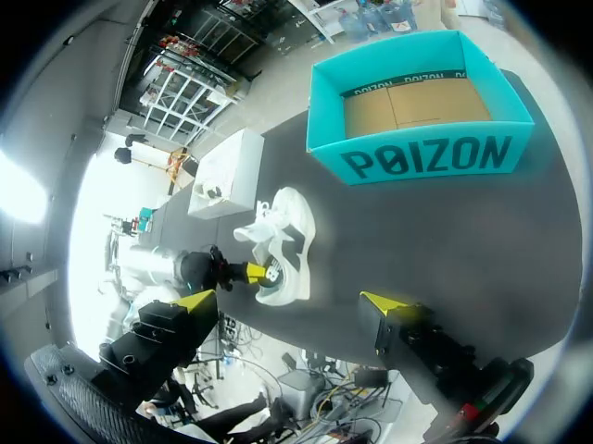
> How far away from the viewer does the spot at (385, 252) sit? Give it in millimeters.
Its depth is about 347mm.
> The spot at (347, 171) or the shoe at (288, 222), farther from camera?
The shoe at (288, 222) is further away.
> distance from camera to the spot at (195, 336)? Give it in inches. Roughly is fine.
About 3in from the camera.
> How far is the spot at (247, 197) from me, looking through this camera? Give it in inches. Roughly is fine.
I'd estimate 24in.
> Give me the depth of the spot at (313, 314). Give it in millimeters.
The camera is 421mm from the spot at (313, 314).
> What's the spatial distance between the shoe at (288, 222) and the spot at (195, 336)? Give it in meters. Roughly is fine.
Straight line: 0.38m.
